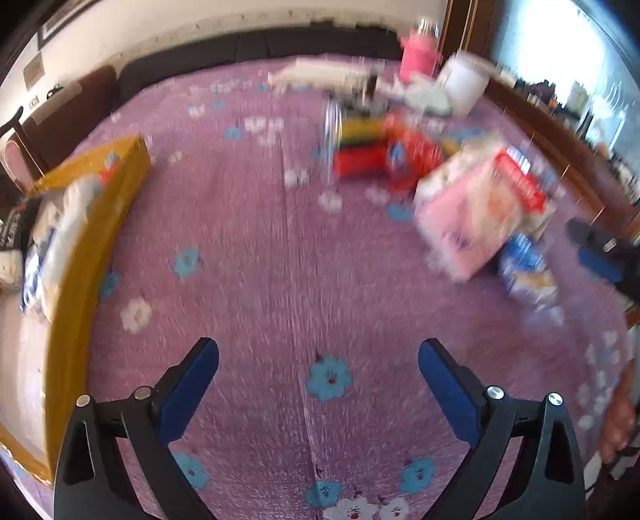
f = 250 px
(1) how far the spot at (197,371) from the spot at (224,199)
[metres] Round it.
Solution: 0.14 m
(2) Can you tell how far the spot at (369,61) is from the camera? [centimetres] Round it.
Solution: 49 cm
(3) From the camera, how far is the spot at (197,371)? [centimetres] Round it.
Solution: 8 cm
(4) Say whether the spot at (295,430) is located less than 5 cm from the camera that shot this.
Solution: no
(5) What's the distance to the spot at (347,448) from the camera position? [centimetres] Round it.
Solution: 10 cm
